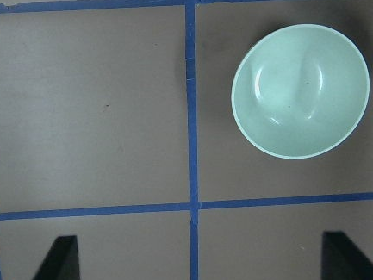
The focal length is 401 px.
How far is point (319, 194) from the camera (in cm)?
47.8
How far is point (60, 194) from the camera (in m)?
0.47
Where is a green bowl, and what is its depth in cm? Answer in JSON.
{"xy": [299, 89], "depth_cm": 43.9}
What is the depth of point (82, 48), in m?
0.42
